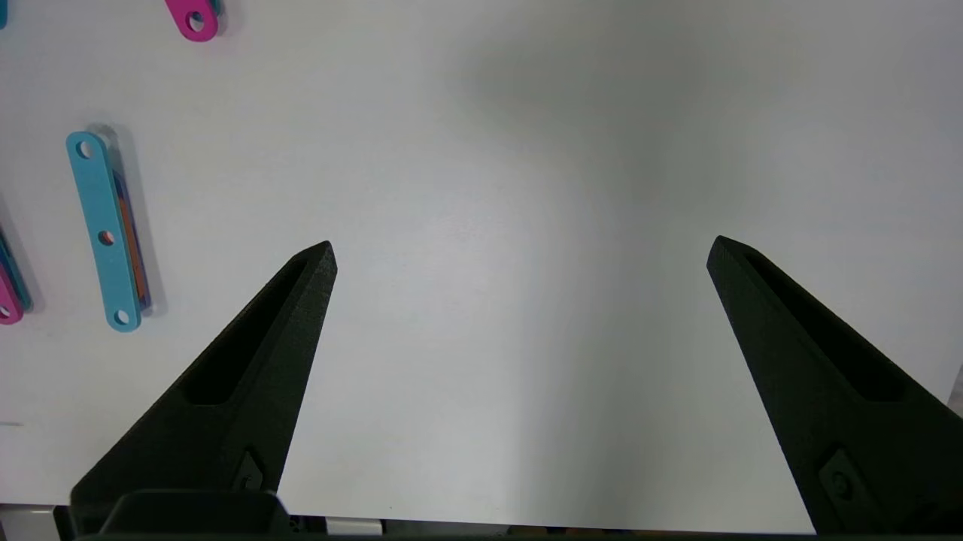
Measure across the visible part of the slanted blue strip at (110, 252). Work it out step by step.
Real span ≈ 11.7 cm
Opposite edges: (83, 131), (129, 331)
Span in pixels = √((129 − 83)² + (331 − 131)²) = 205 px
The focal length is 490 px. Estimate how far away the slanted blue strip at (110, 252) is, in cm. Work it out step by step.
Depth = focal length × real span ÷ span in pixels = 490 × 11.7 ÷ 205 = 28.0 cm
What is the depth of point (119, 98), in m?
0.27
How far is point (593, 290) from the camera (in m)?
0.29
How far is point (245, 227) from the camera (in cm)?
28.7
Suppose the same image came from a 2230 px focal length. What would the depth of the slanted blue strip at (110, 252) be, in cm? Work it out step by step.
Depth = focal length × real span ÷ span in pixels = 2230 × 11.7 ÷ 205 = 127.3 cm
